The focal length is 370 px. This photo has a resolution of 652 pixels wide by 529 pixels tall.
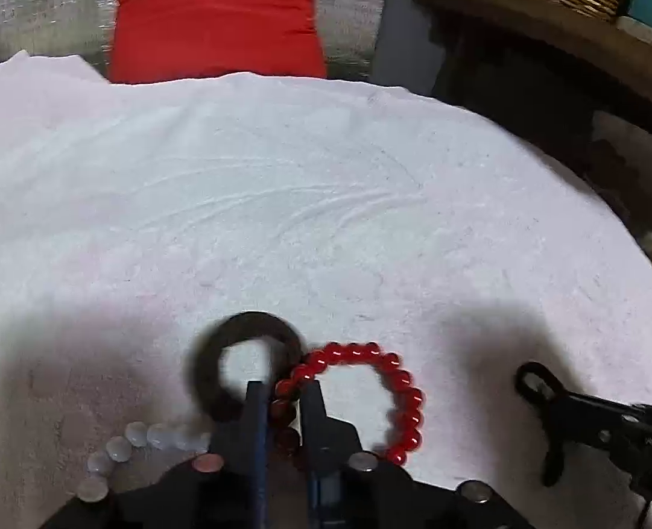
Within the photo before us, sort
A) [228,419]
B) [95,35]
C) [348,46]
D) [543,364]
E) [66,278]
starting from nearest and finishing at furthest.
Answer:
1. [228,419]
2. [66,278]
3. [543,364]
4. [95,35]
5. [348,46]

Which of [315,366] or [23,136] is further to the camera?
[23,136]

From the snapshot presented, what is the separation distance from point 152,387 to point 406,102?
50.8cm

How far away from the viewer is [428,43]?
87.7cm

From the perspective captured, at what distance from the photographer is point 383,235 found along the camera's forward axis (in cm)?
22.8

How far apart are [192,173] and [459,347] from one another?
0.21 m

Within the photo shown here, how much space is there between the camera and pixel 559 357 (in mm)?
187

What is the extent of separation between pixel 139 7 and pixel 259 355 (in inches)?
28.08

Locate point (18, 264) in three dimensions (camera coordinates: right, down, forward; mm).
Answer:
(-173, -5, 158)

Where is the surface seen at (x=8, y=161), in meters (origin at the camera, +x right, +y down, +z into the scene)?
(-0.300, -0.111, 0.252)

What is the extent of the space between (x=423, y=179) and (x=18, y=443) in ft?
1.06

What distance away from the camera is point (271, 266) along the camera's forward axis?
0.19m

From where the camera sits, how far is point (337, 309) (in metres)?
0.18

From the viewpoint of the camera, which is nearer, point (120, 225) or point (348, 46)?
point (120, 225)

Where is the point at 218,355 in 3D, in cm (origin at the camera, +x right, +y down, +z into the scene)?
(-4.4, 3.7, 14.4)

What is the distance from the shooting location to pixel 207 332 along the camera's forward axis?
152 millimetres

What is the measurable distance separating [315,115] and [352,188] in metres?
0.16

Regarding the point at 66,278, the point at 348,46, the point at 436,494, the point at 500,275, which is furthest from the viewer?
the point at 348,46

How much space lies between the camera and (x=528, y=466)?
0.430 ft

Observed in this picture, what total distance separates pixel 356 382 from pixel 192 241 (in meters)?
0.11

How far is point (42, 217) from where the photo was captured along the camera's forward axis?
19.1 centimetres

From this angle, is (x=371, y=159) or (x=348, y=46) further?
(x=348, y=46)

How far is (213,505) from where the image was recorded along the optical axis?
67mm
